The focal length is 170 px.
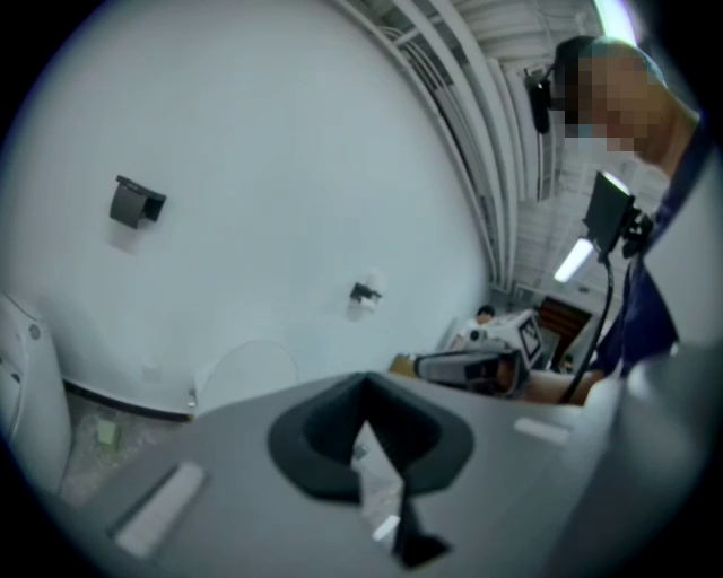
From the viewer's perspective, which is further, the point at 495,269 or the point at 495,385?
the point at 495,269

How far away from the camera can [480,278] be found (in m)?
2.610

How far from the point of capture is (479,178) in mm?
1323

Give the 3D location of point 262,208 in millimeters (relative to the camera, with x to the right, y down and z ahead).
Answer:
(-387, -318, 574)

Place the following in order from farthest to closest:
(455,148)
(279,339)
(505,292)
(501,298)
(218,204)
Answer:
(501,298), (505,292), (455,148), (279,339), (218,204)

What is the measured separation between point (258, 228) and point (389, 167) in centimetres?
78.3

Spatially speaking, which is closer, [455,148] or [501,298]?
[455,148]

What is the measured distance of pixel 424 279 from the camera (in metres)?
1.437

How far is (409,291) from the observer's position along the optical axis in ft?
4.431

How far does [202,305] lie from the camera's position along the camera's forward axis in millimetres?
532

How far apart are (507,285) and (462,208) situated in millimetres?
2597

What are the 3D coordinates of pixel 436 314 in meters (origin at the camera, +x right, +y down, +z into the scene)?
(0.846, 0.283, 1.828)

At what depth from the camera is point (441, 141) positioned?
1.042m

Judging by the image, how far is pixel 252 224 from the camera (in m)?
0.571

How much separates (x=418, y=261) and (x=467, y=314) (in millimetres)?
2096

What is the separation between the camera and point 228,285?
1.903 feet

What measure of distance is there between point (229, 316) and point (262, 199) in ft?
1.642

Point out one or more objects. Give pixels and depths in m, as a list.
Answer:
- raised lid (243, 374): 0.425 m
